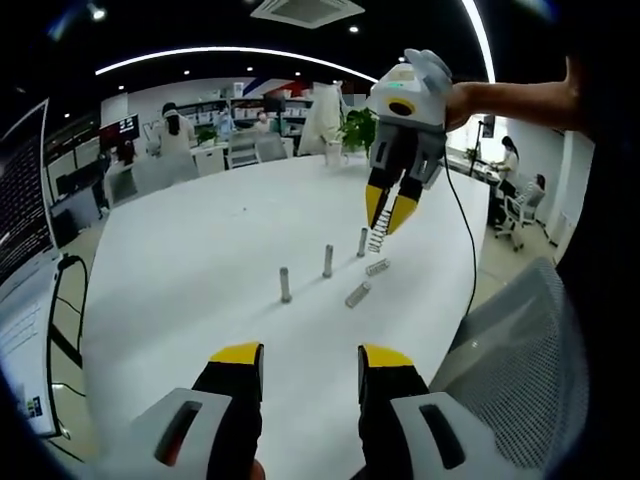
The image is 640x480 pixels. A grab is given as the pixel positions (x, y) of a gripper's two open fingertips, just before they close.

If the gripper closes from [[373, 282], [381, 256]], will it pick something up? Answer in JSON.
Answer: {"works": false, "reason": "slips"}

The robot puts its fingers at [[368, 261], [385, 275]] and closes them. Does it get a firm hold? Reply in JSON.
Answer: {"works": true}

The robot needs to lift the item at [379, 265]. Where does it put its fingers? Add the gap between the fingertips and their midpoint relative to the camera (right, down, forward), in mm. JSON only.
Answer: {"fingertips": [[358, 273], [393, 262]], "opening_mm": 84, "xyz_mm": [114, 33, 375]}

